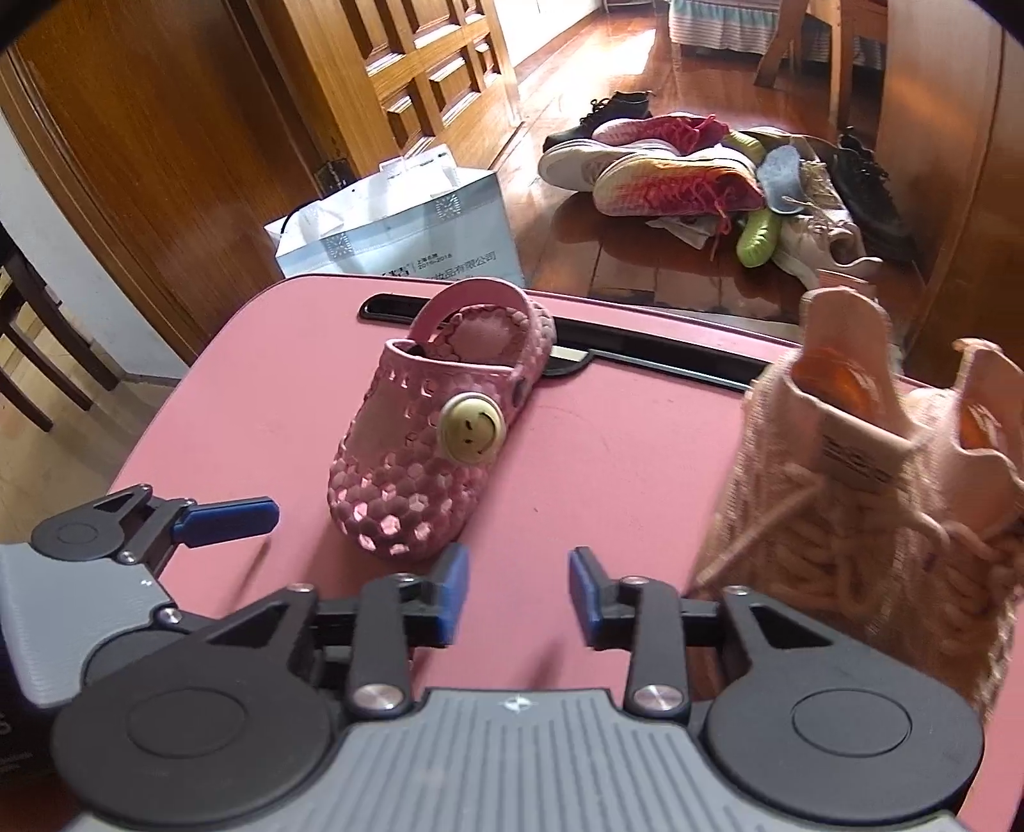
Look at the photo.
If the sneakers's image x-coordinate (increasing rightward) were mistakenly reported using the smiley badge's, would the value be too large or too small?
Too small.
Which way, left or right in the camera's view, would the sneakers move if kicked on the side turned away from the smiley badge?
Left.
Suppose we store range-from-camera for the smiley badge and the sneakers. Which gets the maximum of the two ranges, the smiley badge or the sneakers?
The smiley badge.
